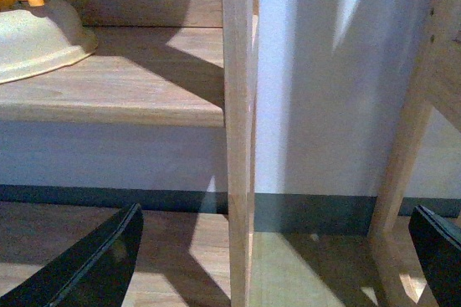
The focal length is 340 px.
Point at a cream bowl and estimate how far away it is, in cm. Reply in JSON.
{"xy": [23, 42], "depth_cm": 30.6}
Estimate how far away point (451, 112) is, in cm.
43.3
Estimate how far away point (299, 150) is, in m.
0.637
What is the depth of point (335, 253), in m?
0.718
